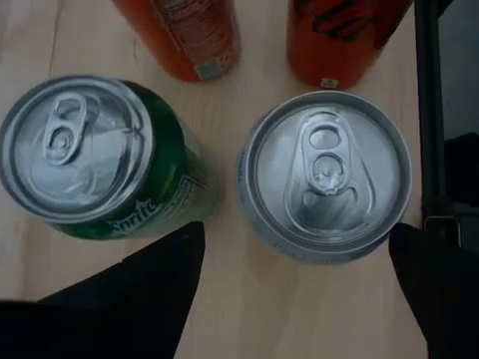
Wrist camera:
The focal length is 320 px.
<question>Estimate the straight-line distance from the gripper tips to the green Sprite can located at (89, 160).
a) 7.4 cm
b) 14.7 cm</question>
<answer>a) 7.4 cm</answer>
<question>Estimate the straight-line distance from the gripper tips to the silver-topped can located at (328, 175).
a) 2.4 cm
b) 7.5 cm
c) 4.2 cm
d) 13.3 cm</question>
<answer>a) 2.4 cm</answer>
